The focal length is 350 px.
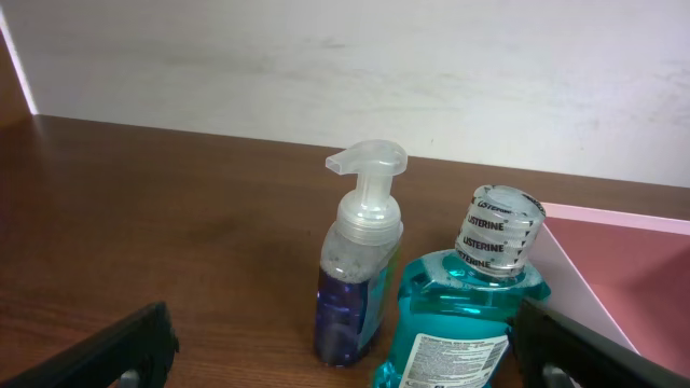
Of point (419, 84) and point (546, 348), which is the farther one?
point (419, 84)

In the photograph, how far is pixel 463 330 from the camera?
166 mm

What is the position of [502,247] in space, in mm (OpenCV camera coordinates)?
(69, 23, 154)

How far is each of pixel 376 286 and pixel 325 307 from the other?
0.126 feet

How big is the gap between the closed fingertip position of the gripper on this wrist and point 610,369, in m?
0.059

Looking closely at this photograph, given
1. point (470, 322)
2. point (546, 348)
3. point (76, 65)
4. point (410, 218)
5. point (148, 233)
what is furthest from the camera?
point (76, 65)

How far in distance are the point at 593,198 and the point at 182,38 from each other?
2.293 feet

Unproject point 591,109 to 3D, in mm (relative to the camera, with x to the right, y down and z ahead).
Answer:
(409, -142, 576)

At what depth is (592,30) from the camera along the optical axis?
518mm

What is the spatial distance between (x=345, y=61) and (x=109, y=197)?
1.248 feet

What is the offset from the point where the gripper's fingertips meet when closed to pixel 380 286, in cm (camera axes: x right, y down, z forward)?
(2.4, 2.7, 13.9)

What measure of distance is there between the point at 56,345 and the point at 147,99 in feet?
1.493

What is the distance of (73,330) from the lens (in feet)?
0.865

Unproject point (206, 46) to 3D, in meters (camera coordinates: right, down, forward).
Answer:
(-0.219, -0.233, 0.548)

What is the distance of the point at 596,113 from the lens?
0.580m

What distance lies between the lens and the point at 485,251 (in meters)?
0.158

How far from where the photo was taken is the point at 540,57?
0.540m

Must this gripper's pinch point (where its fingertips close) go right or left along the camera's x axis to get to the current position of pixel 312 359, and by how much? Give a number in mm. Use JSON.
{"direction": "left", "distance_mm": 25}

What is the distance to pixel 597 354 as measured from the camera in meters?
0.065

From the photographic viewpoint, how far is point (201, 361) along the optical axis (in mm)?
254

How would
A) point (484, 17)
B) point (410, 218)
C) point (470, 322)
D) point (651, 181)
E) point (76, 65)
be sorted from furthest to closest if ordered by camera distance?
point (651, 181)
point (76, 65)
point (484, 17)
point (410, 218)
point (470, 322)

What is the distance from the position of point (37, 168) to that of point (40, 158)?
0.102ft

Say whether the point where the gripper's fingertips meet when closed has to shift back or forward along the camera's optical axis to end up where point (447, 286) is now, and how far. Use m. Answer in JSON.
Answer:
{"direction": "forward", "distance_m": 0.069}

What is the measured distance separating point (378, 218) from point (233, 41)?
0.458 metres

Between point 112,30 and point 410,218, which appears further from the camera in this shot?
point 112,30

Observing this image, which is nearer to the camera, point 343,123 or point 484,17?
point 484,17

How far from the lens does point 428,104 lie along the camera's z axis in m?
0.582
